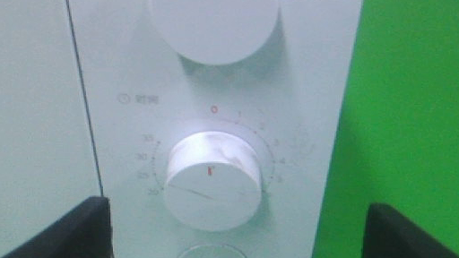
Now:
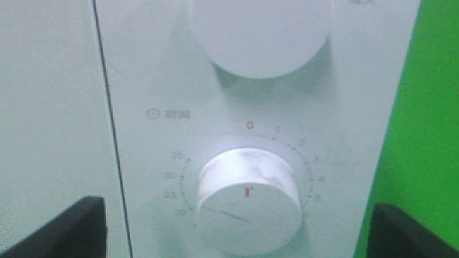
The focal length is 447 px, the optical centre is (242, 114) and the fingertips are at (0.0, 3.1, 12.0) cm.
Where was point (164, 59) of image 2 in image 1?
[132, 47]
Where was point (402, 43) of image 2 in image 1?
[350, 34]
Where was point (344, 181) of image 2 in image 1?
[303, 163]
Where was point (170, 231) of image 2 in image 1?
[145, 209]
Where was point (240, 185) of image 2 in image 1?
[203, 165]
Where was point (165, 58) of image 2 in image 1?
[133, 46]
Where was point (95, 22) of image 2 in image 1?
[67, 12]
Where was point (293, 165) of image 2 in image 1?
[255, 147]
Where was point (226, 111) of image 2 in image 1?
[191, 96]
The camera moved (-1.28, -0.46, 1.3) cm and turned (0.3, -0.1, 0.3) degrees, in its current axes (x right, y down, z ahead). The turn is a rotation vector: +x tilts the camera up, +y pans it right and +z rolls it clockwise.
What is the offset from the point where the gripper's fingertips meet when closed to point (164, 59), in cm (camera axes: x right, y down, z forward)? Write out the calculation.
Match in image 1: (132, 47)
Lens distortion: small
Without the rotation = (132, 47) rotated by (-0.3, 0.1, -0.3) degrees = (133, 50)
Shift in x = 133 - 164 = -31 px
Pixels from centre = 133 - 242 = -109 px
Depth = (focal length · move right - pixels from centre · move ahead) / shift = (447 · (-1.28) - (-109) · 1.3) / (-31) = (-572.16 - (-141.7)) / (-31) = -430.46 / (-31) = 13.9 cm
Right of the camera = (x - centre x) · depth / focal length = (164 - 242) · 13.9 / 447 = -2.4 cm
Down from the camera = (y - centre y) · depth / focal length = (59 - 114) · 13.9 / 447 = -1.7 cm
Offset = (right, down, depth) - fingertips = (-2.4, -1.7, 13.9) - (0.0, 3.1, 12.0) = (-2.4, -4.8, 1.9) cm
Between the fingers? no
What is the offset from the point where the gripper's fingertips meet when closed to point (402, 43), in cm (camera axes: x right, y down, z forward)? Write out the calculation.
Match in image 1: (350, 34)
Lens distortion: small
Without the rotation = (350, 34) rotated by (-0.3, 0.1, -0.3) degrees = (350, 36)
Shift in x = 350 - 402 = -52 px
Pixels from centre = 350 - 242 = 108 px
Depth = (focal length · move right - pixels from centre · move ahead) / shift = (447 · (-1.28) - 108 · 1.3) / (-52) = (-572.16 - 140.4) / (-52) = -712.56 / (-52) = 13.7 cm
Right of the camera = (x - centre x) · depth / focal length = (402 - 242) · 13.7 / 447 = 4.9 cm
Down from the camera = (y - centre y) · depth / focal length = (43 - 114) · 13.7 / 447 = -2.2 cm
Offset = (right, down, depth) - fingertips = (4.9, -2.2, 13.7) - (0.0, 3.1, 12.0) = (4.9, -5.3, 1.7) cm
Between the fingers? no
